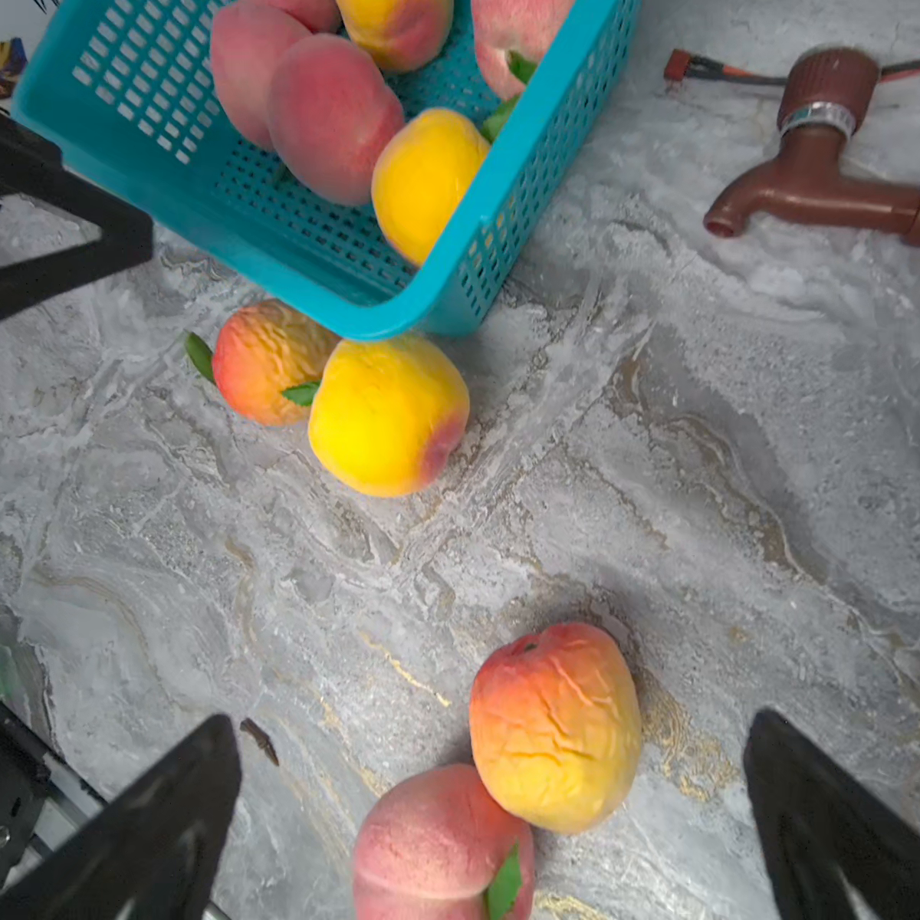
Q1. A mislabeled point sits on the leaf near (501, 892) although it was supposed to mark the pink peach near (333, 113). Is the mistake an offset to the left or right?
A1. right

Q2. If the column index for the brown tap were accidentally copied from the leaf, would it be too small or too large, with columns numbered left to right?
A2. too small

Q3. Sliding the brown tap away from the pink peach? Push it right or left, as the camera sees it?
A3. right

